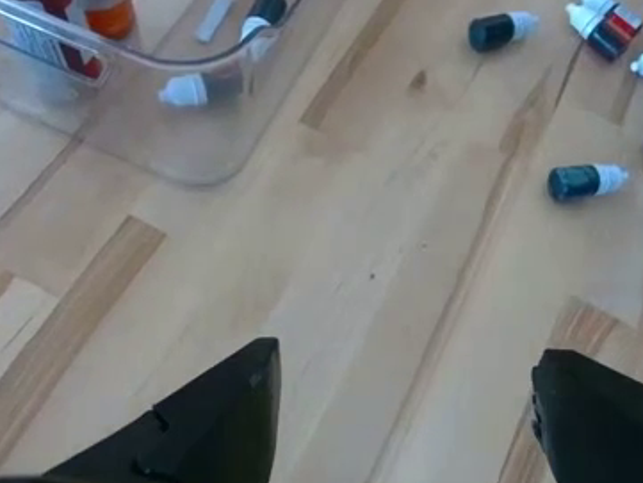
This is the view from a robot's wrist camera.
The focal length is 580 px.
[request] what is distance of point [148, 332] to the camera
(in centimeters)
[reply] 27 centimeters from the camera.
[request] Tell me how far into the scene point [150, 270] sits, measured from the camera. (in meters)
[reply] About 0.29 meters from the camera.
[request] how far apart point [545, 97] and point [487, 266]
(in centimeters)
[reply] Just about 13 centimeters.
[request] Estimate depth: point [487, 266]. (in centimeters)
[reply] Roughly 31 centimeters.
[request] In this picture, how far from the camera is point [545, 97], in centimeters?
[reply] I'd estimate 36 centimeters.
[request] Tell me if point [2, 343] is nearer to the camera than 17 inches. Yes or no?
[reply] Yes.
